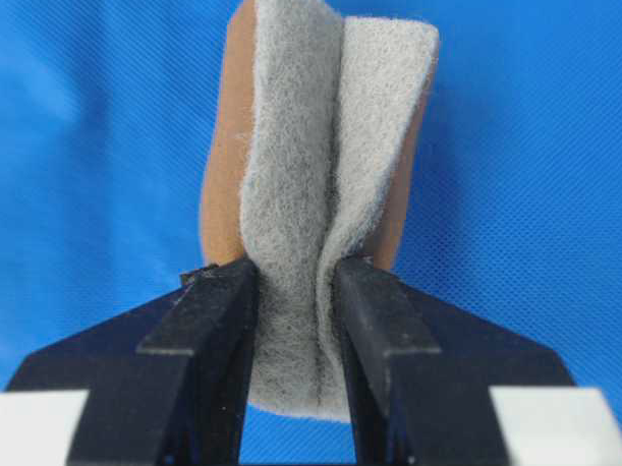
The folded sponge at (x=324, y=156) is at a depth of 0.158 m.
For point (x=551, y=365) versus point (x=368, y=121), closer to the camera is point (x=551, y=365).
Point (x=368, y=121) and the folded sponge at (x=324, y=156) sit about 0.013 m from each other.
